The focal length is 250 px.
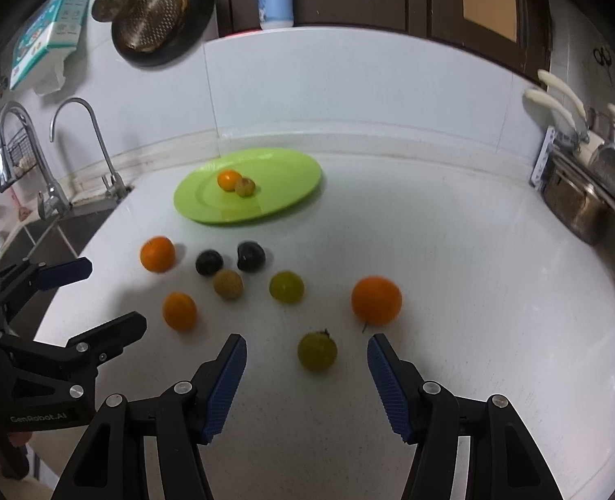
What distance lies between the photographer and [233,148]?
444 millimetres

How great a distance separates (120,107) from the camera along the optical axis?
0.364 m

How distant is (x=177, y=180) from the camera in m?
0.411

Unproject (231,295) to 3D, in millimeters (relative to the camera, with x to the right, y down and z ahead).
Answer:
(-66, 39, 206)

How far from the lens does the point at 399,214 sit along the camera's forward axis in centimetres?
30.3

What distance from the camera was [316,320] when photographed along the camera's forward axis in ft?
0.648

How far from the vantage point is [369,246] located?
260 mm

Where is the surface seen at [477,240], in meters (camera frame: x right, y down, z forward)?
(0.215, -0.016, 0.266)

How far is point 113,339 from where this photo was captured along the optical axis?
0.097 metres

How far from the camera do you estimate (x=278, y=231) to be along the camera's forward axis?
0.281 metres

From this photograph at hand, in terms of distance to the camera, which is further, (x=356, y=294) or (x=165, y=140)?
(x=165, y=140)

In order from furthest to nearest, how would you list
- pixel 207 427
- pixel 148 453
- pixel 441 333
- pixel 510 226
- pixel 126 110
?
pixel 126 110 > pixel 510 226 > pixel 441 333 > pixel 148 453 > pixel 207 427

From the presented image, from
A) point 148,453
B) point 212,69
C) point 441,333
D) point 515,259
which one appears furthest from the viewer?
point 212,69

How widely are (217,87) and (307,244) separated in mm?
351

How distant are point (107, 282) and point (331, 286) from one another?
0.877 feet

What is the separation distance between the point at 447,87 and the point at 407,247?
0.341 meters

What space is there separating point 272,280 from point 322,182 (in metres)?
0.208

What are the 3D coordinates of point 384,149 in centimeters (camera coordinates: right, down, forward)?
(14.3, -19.0, 43.0)

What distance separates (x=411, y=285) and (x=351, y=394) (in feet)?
0.384

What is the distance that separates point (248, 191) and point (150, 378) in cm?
24.9

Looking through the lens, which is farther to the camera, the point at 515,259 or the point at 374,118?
the point at 374,118

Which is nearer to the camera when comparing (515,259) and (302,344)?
(302,344)

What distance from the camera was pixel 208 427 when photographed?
5.7cm
